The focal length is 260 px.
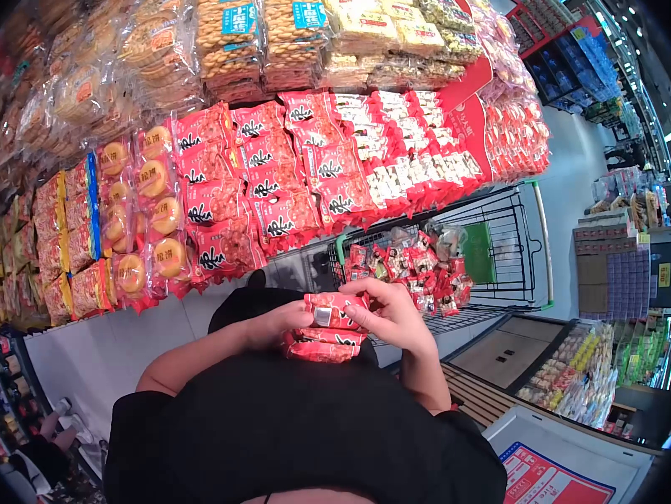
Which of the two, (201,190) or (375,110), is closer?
(201,190)

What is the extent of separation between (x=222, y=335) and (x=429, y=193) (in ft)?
1.490

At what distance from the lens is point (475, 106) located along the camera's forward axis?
0.453 m

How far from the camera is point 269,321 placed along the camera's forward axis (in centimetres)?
29.6

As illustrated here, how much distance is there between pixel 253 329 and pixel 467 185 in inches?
19.80

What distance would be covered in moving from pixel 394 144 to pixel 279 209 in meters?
0.273

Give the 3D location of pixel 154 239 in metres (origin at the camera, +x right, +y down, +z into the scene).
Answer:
(-0.272, -0.018, 0.317)

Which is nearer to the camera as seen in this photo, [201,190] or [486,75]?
[201,190]

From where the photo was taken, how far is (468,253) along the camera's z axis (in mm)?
1029

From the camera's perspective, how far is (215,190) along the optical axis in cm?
32.5

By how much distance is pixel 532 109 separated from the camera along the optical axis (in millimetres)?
647

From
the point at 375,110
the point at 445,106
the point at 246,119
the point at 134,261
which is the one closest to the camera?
the point at 134,261

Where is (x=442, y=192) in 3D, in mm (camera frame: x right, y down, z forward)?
(229, -127, 509)

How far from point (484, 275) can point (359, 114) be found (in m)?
0.885

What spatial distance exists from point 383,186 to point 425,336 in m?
0.267

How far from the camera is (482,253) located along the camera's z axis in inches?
38.90

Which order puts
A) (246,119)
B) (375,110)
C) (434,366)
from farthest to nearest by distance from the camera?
(375,110) > (246,119) > (434,366)

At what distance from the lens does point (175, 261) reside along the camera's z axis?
304mm

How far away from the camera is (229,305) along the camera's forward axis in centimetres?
136.9

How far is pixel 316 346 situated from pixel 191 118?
1.256 ft

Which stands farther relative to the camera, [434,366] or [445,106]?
[445,106]

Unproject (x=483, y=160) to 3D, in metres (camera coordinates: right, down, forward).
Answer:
(0.337, -0.205, 0.484)

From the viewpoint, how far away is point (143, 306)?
0.322 meters
